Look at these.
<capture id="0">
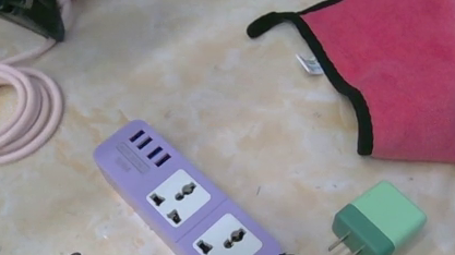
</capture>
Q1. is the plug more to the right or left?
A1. right

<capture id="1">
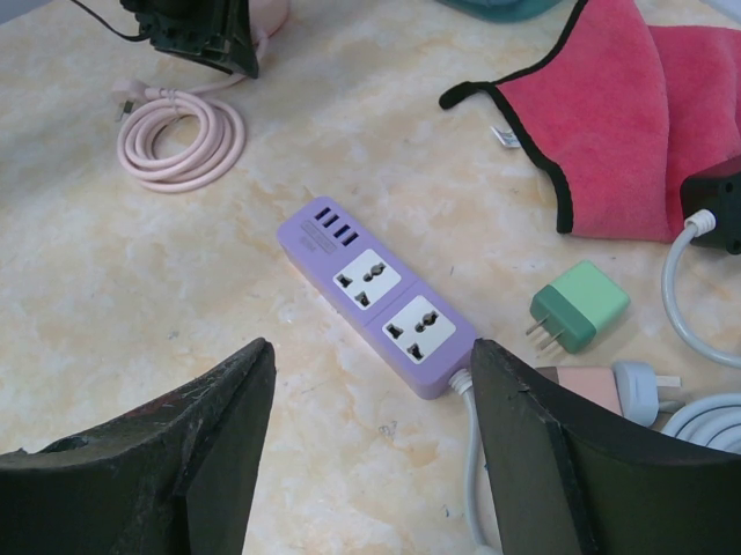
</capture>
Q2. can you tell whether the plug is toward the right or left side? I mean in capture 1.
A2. right

